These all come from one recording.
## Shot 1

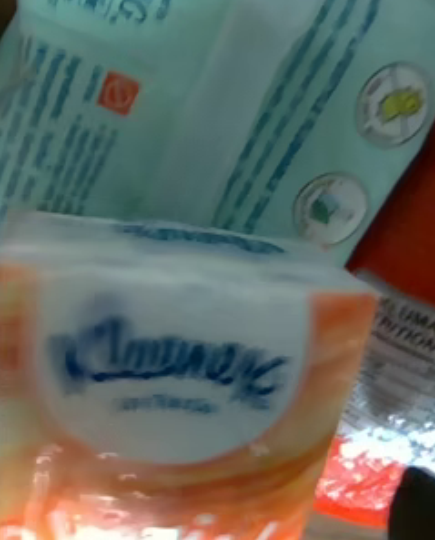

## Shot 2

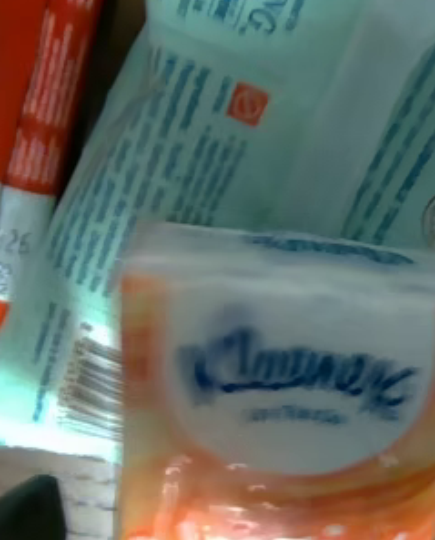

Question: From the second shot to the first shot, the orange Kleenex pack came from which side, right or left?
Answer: Right

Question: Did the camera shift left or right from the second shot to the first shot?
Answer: Right

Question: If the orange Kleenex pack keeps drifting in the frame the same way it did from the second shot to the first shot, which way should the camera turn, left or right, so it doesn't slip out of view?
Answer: Left

